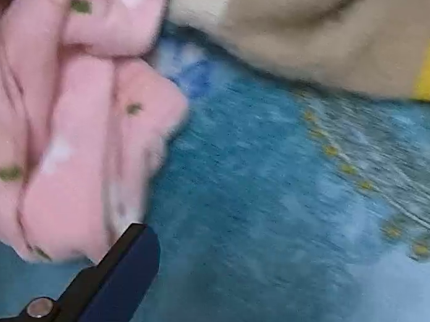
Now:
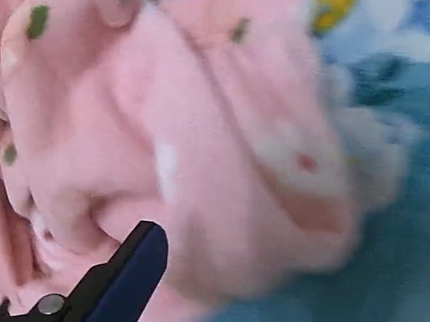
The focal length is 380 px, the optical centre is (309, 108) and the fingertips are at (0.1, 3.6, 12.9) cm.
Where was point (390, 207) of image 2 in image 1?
[141, 220]
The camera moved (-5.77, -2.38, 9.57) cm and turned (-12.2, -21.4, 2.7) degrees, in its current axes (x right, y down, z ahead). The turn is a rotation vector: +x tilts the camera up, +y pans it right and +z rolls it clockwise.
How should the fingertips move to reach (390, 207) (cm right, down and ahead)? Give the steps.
Match in image 1: (141, 220)
Lens distortion: too large to triangulate
Estimated depth ≈ 18.7 cm
Right of the camera ≈ 4.1 cm
Down from the camera ≈ 5.1 cm
Offset = (right, down, depth) - fingertips = (4.1, 5.1, 18.7) - (0.1, 3.6, 12.9) = (4.0, 1.5, 5.8) cm
Between the fingers? no
